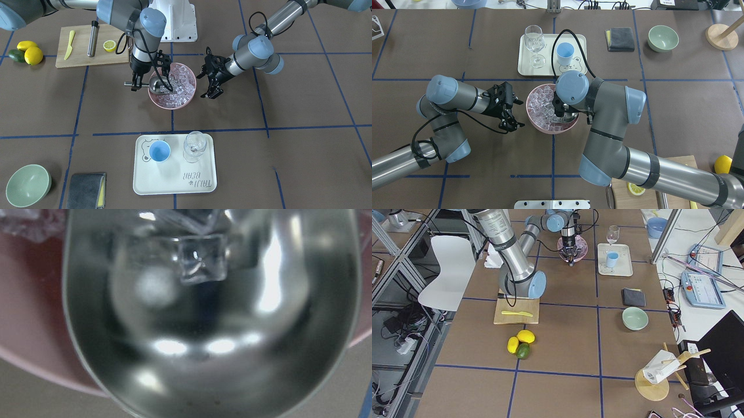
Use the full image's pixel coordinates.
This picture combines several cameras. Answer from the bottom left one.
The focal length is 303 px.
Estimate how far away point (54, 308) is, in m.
0.125
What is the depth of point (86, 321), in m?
0.108
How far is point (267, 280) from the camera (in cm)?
11.8
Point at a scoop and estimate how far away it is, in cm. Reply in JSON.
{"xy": [209, 313], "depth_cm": 12.1}
